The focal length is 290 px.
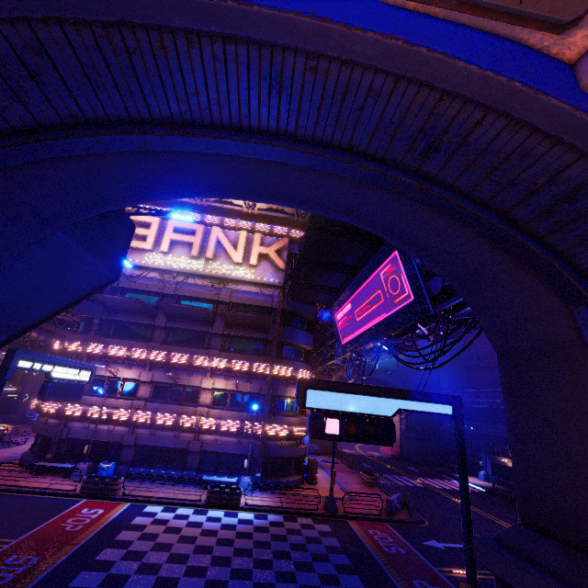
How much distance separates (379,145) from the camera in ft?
18.5

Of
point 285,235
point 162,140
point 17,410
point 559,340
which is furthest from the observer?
point 17,410

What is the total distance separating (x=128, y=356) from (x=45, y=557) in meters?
13.9

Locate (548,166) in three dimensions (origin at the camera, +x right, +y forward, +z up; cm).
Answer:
(412, 477, 207)

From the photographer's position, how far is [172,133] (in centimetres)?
553

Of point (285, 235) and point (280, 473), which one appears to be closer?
point (280, 473)

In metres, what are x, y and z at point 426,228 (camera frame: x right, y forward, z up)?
(3.46, 7.66, 1.71)

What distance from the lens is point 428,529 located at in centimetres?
1894

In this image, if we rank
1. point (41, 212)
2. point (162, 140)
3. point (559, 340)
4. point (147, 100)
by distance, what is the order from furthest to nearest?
1. point (41, 212)
2. point (559, 340)
3. point (162, 140)
4. point (147, 100)

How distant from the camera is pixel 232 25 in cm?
393

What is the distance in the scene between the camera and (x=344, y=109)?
16.9ft

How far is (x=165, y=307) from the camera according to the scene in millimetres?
23672

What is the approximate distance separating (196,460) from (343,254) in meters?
19.6

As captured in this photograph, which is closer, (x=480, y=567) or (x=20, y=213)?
(x=20, y=213)

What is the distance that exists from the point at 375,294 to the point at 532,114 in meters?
13.7

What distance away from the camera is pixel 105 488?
59.7ft

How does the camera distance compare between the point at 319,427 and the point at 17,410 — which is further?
the point at 17,410

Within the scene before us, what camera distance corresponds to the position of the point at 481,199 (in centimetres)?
582

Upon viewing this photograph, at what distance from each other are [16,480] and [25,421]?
34876mm

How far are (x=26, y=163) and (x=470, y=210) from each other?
29.5 feet

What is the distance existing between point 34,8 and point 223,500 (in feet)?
74.1

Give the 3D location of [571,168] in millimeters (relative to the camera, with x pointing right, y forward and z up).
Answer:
(4347, 4613, 1968)

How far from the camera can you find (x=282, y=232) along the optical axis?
29.8 meters
